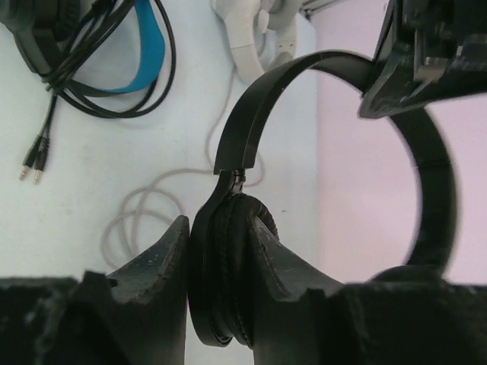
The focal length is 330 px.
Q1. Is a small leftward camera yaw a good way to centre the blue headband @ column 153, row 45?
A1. yes

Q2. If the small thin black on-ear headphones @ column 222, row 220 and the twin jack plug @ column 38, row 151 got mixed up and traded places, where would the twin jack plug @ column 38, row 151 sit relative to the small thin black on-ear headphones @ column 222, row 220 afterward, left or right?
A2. right

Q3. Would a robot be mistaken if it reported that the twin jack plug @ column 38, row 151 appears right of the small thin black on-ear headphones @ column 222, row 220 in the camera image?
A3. yes

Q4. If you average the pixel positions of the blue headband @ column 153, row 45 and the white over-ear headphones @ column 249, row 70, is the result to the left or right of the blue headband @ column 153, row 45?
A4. right

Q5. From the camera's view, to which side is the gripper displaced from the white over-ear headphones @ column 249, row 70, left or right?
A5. left

